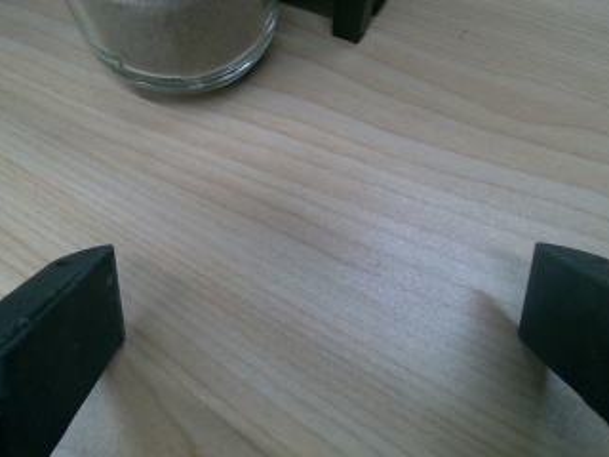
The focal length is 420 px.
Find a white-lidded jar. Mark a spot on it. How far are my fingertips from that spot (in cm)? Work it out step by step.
Where the fingertips would meet: at (311, 252), depth ≈ 11.2 cm
White-lidded jar: at (179, 44), depth ≈ 10.6 cm
Forward = object depth - fingertip depth = 10.6 - 11.2 = -0.6 cm
Right of the fingertips ≈ -3.4 cm
Down from the fingertips ≈ -5.4 cm
Distance = sqrt(forward^2 + right^2 + down^2) = sqrt((-0.6)^2 + (-3.4)^2 + (-5.4)^2) = 6.4 cm
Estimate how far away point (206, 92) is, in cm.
13.1
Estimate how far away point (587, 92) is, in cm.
12.9
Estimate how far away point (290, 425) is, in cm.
8.8
